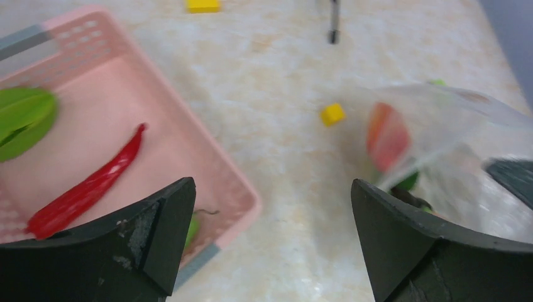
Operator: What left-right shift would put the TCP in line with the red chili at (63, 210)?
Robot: I need to move sideways to line up with the red chili at (63, 210), and the move is 222 mm to the left.
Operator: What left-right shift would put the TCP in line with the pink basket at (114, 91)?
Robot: I need to move sideways to line up with the pink basket at (114, 91), and the move is 209 mm to the left.
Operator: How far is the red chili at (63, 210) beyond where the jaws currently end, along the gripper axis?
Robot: Looking down the gripper's axis, the fingertips are behind the red chili at (63, 210) by 55 mm.
